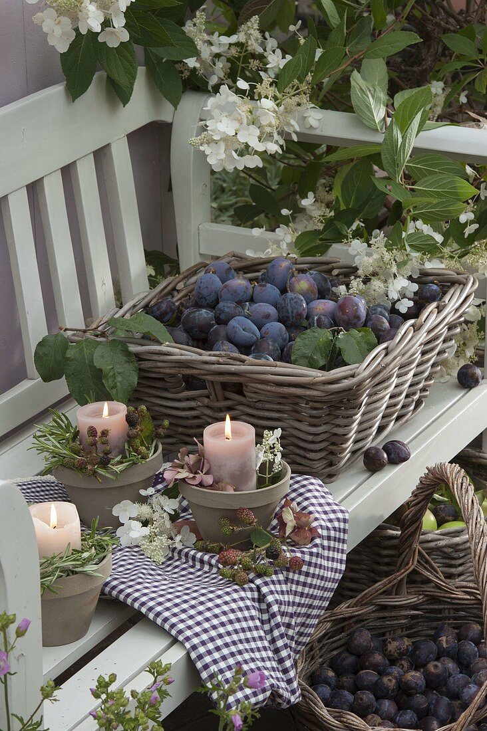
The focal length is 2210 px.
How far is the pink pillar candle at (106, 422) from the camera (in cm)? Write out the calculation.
Edges: (113, 401), (113, 456)
Real size ~ 6.4 cm
Apparent size = 456 - 401 = 55 px
Distance = focal length * real size / apparent size = 2210 * 6.4 / 55 = 257.2 cm
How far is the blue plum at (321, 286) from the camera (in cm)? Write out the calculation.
Edges: (317, 271), (327, 299)
Real size ~ 3.7 cm
Apparent size = sqrt((327 - 317)**2 + (299 - 271)**2) = 30 px
Distance = focal length * real size / apparent size = 2210 * 3.7 / 30 = 272.6 cm
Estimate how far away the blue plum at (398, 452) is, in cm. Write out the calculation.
Edges: (382, 449), (409, 450)
Real size ~ 3.4 cm
Apparent size = sqrt((409 - 382)**2 + (450 - 449)**2) = 27 px
Distance = focal length * real size / apparent size = 2210 * 3.4 / 27 = 278.3 cm
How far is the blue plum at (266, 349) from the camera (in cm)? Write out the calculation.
Edges: (251, 349), (280, 349)
Real size ~ 3.6 cm
Apparent size = 280 - 251 = 29 px
Distance = focal length * real size / apparent size = 2210 * 3.6 / 29 = 274.3 cm
